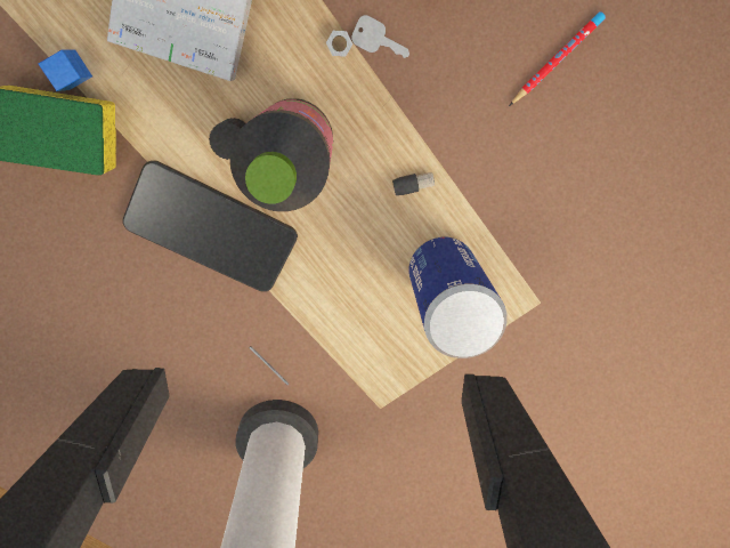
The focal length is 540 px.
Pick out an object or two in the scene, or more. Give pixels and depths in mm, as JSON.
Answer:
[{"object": "box", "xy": [184, 31], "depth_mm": 426}, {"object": "cap", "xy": [225, 136], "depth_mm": 449}, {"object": "phone", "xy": [208, 226], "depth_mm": 502}, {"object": "plug", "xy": [412, 183], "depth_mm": 488}, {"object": "bottle", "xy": [284, 155], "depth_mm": 334}, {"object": "key", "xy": [374, 37], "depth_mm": 451}]

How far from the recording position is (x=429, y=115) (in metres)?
0.48

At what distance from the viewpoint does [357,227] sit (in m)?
0.52

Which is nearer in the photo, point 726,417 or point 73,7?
point 73,7

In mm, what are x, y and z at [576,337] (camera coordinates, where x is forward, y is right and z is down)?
(571, 225, 67)

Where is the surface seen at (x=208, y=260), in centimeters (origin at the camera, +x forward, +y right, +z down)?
(51.5, -15.0, -1.3)

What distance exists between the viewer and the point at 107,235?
513mm

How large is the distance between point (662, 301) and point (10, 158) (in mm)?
627

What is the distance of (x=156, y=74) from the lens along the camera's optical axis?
45.8cm

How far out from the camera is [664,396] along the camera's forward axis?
1.982 ft

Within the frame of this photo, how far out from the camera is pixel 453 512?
66.1 cm

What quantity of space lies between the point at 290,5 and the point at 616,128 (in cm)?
30.7

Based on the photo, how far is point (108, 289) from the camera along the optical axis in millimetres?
534

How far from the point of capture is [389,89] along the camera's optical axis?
47.0 centimetres

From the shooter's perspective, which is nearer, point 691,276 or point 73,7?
point 73,7

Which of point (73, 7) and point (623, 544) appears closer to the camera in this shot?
point (73, 7)

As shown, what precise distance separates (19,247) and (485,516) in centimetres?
59.9

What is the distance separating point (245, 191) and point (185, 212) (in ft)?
0.49
